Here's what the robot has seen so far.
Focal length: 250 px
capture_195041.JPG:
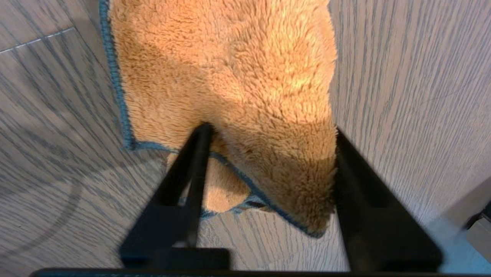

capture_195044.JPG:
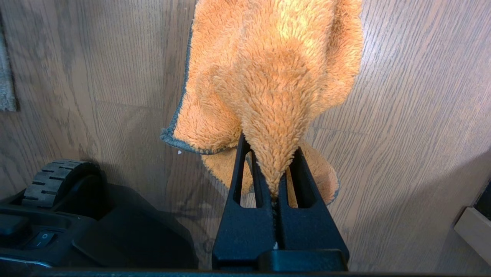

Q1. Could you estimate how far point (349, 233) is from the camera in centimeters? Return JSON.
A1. {"estimate_cm": 53.2}

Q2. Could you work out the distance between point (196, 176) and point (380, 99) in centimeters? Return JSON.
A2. {"estimate_cm": 37.3}

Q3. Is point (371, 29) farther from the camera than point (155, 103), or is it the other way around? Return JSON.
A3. {"estimate": "point (155, 103)"}

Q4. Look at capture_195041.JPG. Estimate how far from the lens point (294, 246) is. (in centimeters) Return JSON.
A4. {"estimate_cm": 29.9}

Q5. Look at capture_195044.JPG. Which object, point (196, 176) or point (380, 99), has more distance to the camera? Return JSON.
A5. {"estimate": "point (196, 176)"}

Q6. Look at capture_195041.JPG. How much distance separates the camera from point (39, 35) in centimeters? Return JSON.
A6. {"estimate_cm": 11.0}

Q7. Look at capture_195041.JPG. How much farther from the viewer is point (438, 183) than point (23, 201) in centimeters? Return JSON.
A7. {"estimate_cm": 12.8}

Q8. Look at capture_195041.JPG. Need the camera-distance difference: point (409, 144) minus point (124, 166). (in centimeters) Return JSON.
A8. {"estimate_cm": 5.5}

